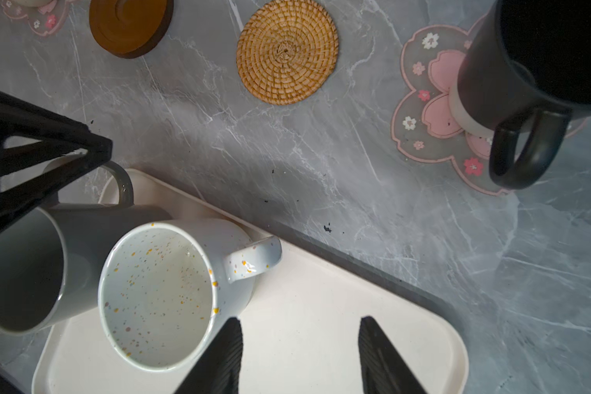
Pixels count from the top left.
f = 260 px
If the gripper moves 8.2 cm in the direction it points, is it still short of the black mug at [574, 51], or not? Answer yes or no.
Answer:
Yes
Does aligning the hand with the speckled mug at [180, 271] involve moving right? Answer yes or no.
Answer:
No
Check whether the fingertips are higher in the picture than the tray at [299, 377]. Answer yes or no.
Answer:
Yes.
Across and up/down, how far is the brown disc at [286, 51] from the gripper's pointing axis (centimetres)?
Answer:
In gripper coordinates, pointing the fingers straight at the brown disc at [286, 51] calls for a shift of 1.0 cm to the left and 7.8 cm up.
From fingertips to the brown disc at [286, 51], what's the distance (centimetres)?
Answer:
That's about 24.7 cm.
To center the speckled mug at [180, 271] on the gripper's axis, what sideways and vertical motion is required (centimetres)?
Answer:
In the end effector's frame, pointing the fingers straight at the speckled mug at [180, 271] calls for a shift of 11.2 cm to the left and 10.0 cm down.
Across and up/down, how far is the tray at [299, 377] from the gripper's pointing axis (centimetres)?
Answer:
The in-plane displacement from the gripper axis to the tray at [299, 377] amounts to 0.2 cm to the right and 17.0 cm down.
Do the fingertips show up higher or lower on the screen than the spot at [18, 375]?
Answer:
In the photo, the fingertips appear higher than the spot at [18, 375].
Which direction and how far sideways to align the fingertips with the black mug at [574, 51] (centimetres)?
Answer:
For the black mug at [574, 51]: 19.3 cm to the right.
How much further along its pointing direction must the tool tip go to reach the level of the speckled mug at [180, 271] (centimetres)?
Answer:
12.9 cm in the pointing direction.
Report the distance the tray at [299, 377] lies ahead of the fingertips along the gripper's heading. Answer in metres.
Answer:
About 0.077 m, forward only.
